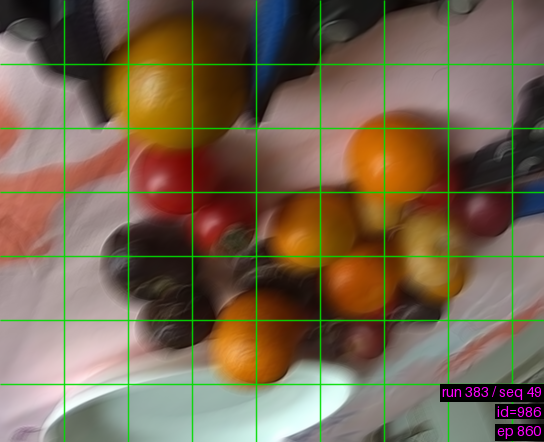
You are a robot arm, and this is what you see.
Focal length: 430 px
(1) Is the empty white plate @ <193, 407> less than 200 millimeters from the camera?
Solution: No
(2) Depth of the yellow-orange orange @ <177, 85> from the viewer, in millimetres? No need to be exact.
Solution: 92 millimeters
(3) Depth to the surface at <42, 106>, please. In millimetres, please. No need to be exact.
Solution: 119 millimeters
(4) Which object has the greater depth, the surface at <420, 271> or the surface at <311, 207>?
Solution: The surface at <420, 271>
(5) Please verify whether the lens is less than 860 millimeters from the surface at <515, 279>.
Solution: Yes
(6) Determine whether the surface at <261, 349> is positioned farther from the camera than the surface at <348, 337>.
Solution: No
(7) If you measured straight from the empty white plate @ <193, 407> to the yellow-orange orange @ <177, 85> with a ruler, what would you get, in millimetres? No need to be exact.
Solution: 331 millimeters
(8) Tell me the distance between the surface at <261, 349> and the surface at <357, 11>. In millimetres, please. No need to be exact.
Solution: 146 millimeters
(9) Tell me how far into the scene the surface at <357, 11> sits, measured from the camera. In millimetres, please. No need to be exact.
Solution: 72 millimeters
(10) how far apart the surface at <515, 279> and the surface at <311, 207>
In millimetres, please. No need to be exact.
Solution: 290 millimeters
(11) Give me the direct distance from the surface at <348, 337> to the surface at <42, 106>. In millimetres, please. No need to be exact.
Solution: 239 millimeters
